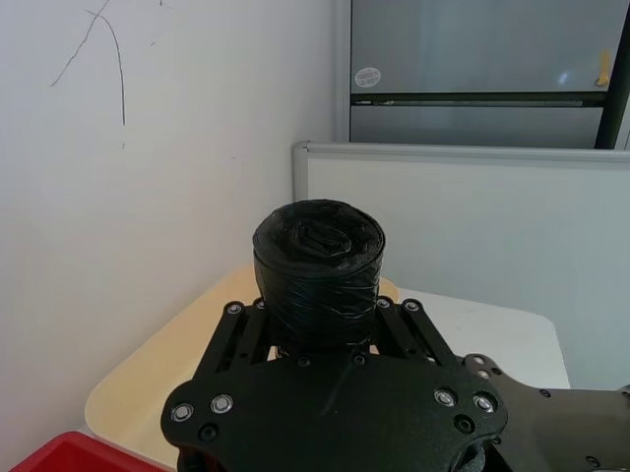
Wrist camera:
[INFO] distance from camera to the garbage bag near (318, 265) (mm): 134
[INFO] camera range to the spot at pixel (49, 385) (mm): 398
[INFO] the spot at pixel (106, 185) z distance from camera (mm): 423
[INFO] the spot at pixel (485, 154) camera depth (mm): 710
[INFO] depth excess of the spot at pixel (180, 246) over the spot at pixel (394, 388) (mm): 435
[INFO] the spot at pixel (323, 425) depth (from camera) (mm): 114
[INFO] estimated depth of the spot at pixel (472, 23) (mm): 839
